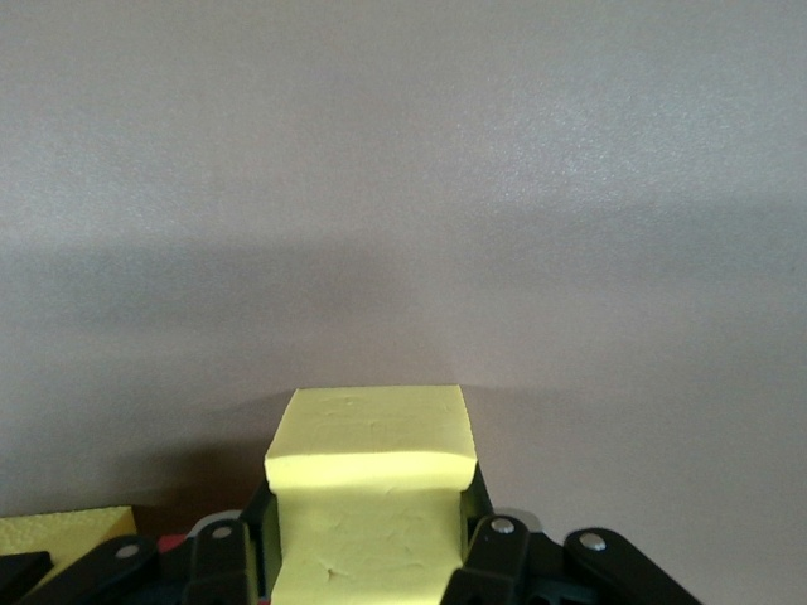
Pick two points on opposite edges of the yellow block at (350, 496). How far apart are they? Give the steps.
True span ≈ 5.1 cm
Edges: (278, 497), (460, 495)
Span in pixels = sqrt((460 - 278)^2 + (497 - 495)^2) = 182 px
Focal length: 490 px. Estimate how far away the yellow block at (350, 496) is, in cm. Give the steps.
Distance = focal length * true span / span in pixels = 490 * 5.1 / 182 = 13.7 cm
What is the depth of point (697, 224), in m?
0.182
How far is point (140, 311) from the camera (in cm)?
18.1
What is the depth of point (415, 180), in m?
0.176
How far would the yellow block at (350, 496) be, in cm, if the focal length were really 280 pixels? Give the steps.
Distance = focal length * true span / span in pixels = 280 * 5.1 / 182 = 7.8 cm
